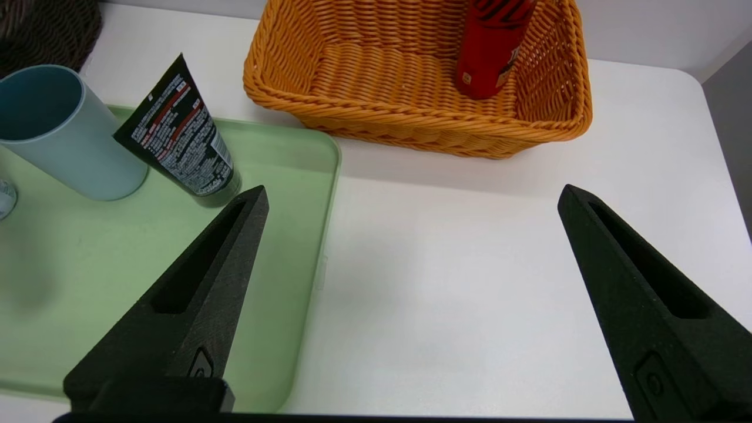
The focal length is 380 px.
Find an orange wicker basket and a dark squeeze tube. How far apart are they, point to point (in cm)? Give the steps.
Orange wicker basket: at (423, 117), depth ≈ 30.7 cm
Dark squeeze tube: at (181, 141), depth ≈ 28.6 cm
Gap in the image plane ≈ 18.6 cm
Depth gap = 30.7 - 28.6 = 2.1 cm
Total distance = sqrt(gap in the image plane^2 + depth gap^2) = sqrt(18.6^2 + 2.1^2) = 18.7 cm
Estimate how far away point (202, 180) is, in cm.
31.6
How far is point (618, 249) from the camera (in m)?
0.08
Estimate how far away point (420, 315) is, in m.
0.33
